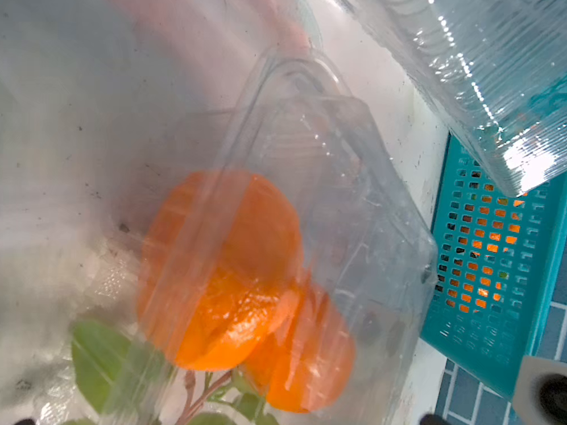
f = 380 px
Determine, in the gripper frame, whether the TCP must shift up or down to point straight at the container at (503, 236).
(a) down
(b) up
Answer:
a
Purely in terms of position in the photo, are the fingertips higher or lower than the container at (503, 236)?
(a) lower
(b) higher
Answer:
a
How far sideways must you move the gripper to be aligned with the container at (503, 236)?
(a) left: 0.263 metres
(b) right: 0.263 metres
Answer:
b
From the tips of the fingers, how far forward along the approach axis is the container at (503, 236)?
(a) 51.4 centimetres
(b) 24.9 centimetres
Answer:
b
